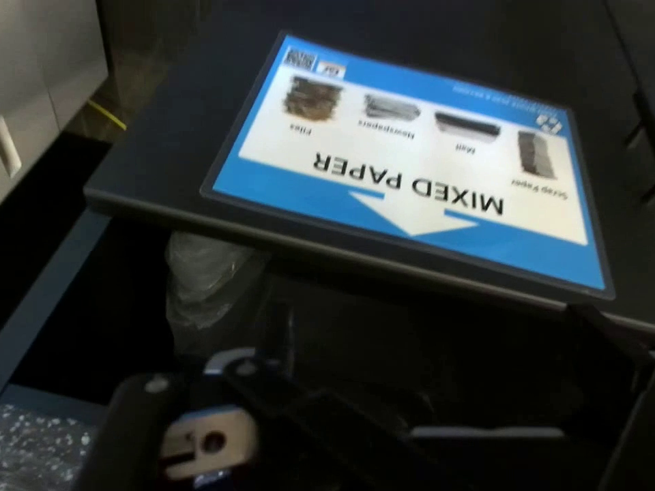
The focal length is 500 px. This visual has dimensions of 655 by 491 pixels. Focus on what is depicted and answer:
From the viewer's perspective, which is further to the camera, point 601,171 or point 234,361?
point 601,171

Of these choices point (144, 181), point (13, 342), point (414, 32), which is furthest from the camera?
point (414, 32)

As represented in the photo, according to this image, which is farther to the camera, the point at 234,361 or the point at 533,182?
the point at 533,182

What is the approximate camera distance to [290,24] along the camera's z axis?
19.76 inches

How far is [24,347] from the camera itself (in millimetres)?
292

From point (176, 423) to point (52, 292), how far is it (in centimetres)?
25.4

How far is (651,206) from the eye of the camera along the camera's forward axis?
1.356ft

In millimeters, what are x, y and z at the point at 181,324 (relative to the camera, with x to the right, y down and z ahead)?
(-132, 72, 457)

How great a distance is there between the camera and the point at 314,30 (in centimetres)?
50.5

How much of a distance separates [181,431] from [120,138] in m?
0.304

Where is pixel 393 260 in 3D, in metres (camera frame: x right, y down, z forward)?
(0.043, 0.010, 0.330)

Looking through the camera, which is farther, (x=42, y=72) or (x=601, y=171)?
(x=42, y=72)

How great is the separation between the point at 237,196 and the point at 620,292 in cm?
27.4

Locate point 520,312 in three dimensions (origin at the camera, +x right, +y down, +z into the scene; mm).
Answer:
(132, 46, 339)

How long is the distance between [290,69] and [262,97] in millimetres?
53

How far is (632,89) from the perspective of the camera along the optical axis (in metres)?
0.543

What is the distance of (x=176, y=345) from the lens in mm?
484

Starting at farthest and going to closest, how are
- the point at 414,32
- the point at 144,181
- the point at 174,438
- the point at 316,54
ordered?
the point at 414,32
the point at 316,54
the point at 144,181
the point at 174,438

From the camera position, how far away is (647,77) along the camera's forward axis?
569 mm

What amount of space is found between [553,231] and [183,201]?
268 millimetres

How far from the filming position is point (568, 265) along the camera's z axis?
35.1 centimetres

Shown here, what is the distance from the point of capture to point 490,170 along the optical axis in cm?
40.6

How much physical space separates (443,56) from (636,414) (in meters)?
0.484
